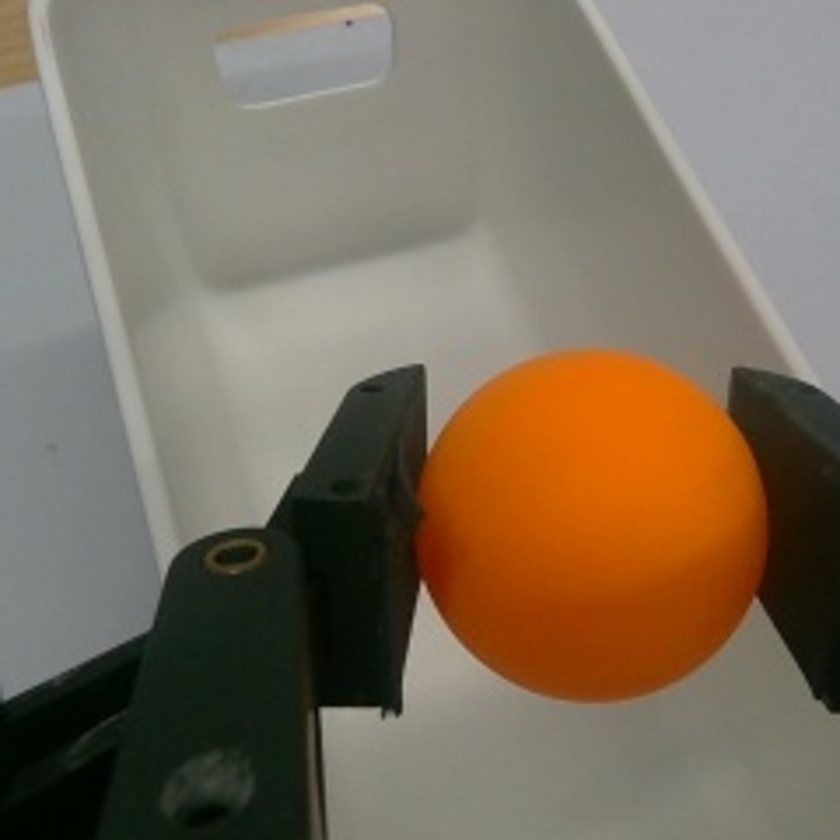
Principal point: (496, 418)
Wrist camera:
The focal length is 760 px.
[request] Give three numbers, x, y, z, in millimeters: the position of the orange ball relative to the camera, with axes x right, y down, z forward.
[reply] (10, 7, 80)
